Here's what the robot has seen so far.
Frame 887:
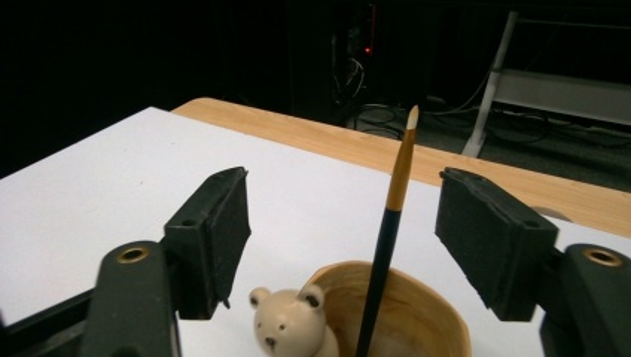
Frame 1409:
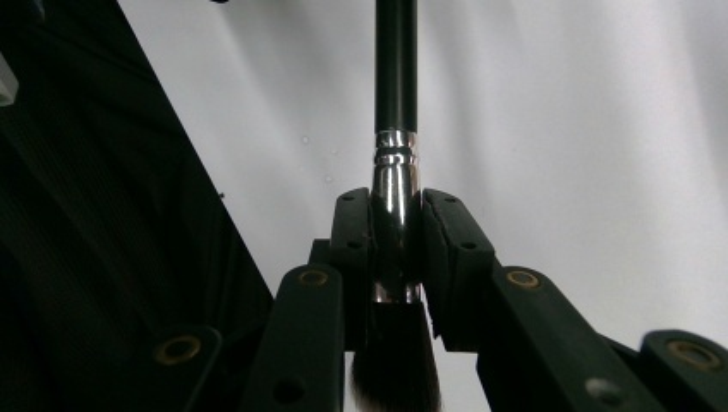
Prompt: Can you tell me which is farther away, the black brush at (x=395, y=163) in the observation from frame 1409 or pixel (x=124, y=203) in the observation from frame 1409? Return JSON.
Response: {"estimate": "pixel (x=124, y=203) in the observation from frame 1409"}

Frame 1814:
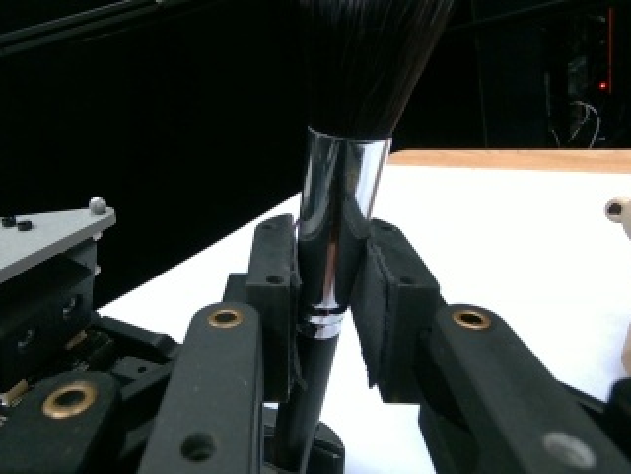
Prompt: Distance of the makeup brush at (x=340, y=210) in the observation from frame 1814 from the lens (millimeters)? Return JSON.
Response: {"estimate_mm": 89}

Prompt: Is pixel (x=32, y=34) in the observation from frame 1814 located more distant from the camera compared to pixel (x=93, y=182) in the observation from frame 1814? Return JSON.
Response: {"estimate": false}

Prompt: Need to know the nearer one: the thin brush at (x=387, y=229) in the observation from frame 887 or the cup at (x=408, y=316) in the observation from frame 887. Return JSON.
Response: {"estimate": "thin brush"}

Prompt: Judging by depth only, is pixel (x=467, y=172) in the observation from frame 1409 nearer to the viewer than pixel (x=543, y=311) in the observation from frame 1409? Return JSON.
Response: {"estimate": false}

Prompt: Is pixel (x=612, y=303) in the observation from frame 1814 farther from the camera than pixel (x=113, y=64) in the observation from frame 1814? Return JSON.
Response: {"estimate": false}

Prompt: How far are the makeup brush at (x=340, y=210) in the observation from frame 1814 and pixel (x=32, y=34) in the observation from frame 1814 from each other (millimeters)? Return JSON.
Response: {"estimate_mm": 1056}

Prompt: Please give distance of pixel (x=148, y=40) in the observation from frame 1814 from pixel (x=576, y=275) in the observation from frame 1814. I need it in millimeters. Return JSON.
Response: {"estimate_mm": 1065}

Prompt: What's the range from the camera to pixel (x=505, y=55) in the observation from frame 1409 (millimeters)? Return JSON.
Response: {"estimate_mm": 168}

